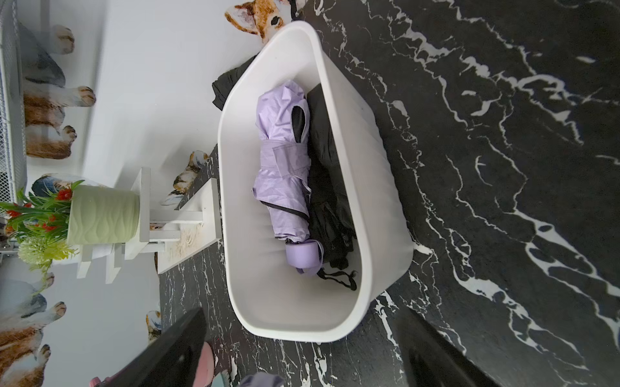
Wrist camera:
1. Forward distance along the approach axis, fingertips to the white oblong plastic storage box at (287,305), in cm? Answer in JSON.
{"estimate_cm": 8.7}
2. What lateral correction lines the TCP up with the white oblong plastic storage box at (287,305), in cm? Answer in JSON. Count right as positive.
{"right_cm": -1.5}
